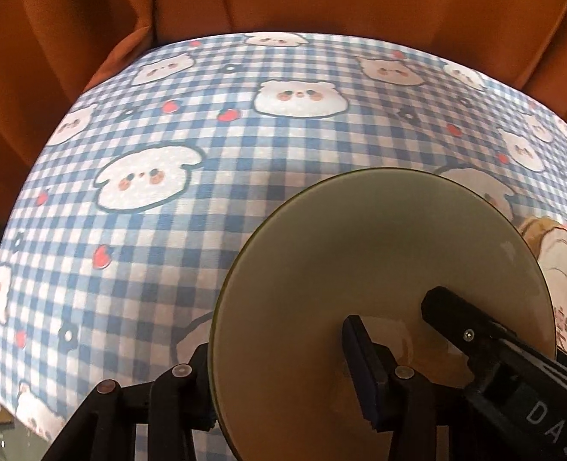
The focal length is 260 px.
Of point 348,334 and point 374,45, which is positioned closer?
point 348,334

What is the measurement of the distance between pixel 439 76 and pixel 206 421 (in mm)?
496

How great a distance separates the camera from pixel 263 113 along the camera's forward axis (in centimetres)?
25.6

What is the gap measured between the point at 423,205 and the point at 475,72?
0.494 m

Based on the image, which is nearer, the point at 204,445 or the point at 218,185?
the point at 204,445

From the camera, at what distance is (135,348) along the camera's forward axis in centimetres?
15.5

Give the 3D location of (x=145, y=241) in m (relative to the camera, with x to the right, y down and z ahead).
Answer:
(-0.111, 0.007, 0.192)

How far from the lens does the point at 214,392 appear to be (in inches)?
2.44

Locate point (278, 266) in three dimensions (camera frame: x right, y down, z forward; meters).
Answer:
(-0.002, 0.013, 0.093)

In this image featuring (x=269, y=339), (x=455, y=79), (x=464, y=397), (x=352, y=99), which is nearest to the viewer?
(x=464, y=397)

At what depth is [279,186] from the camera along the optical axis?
8.41 inches

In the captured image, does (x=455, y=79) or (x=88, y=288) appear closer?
(x=88, y=288)

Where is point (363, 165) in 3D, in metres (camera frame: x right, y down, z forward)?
(0.071, -0.059, 0.225)

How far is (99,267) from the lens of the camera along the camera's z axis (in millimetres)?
182

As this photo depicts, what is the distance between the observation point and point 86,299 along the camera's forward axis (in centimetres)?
17.0

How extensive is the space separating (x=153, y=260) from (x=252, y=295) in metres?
0.135

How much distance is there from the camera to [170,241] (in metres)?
0.192

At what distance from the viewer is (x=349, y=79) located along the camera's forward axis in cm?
29.3

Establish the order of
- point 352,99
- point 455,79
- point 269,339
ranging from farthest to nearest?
point 455,79
point 352,99
point 269,339

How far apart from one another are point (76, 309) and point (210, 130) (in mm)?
209

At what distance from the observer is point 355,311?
11.6 cm

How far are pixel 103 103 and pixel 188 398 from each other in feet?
1.332

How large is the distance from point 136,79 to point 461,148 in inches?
17.86
